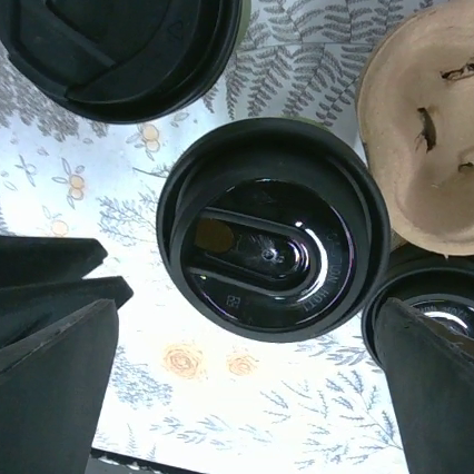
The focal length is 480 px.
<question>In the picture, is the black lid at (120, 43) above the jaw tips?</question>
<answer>yes</answer>
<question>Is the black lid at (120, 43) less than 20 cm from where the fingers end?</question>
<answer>yes</answer>
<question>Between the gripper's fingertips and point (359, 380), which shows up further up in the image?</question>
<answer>the gripper's fingertips</answer>
